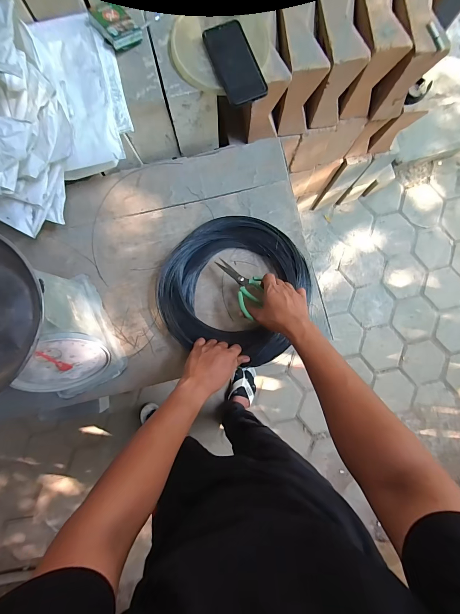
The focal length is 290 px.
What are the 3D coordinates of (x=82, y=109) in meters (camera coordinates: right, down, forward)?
(-0.282, -0.377, 0.560)

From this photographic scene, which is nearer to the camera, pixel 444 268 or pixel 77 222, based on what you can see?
pixel 77 222

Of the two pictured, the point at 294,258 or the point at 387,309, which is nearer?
the point at 294,258

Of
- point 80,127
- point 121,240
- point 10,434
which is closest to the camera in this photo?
point 80,127

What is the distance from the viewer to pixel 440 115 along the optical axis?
144.7cm

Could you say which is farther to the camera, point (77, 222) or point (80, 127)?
point (77, 222)

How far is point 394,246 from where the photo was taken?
144.8 cm

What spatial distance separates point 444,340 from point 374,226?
0.640 m

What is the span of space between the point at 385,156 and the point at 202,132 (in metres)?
0.709

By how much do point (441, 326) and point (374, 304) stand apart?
0.345 meters

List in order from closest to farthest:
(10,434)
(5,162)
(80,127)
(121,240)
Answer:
(5,162) → (80,127) → (121,240) → (10,434)

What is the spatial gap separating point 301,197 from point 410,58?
24.73 inches

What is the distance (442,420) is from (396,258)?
81.4 centimetres

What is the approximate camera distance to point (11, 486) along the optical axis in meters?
1.341

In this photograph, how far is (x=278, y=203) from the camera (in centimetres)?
70.0

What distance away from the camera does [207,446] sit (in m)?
1.314

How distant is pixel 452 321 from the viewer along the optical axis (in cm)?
142.8

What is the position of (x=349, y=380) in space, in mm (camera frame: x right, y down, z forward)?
(161, 99, 396)

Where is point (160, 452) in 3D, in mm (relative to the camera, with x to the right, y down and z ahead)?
(-97, 202, 408)

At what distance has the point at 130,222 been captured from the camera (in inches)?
27.64

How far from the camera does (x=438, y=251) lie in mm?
1438

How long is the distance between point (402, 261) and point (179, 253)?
124.1 cm

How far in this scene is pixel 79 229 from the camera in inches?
27.56
